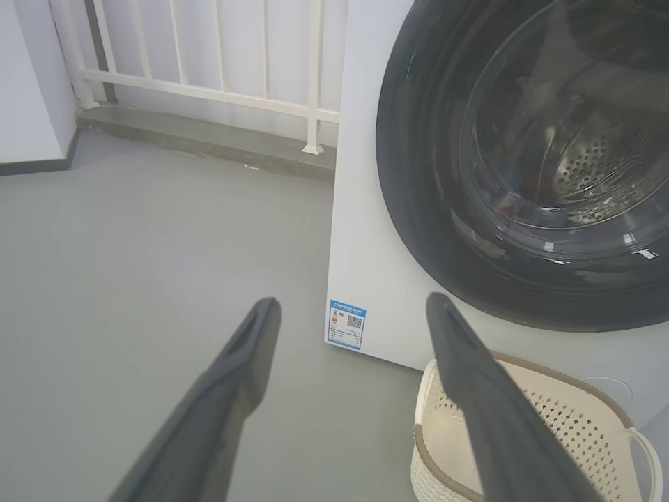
Operator: Estimate how far the washing machine door located at (x=419, y=174) lies from the white railing located at (x=209, y=93) in the physical scene.
Robot: 111 cm
Operator: Distance of the washing machine door located at (x=419, y=174) from camera < 30 cm?
Robot: no
Operator: Check: the basket located at (x=586, y=432) nearer than 30 cm to camera?
Robot: no
Operator: How far is the spot at pixel (x=566, y=74) from me, looking through this camera?
Robot: 33 cm
Operator: Find the distance between the basket located at (x=586, y=432) and the spot at pixel (x=294, y=38).
Robot: 119 cm
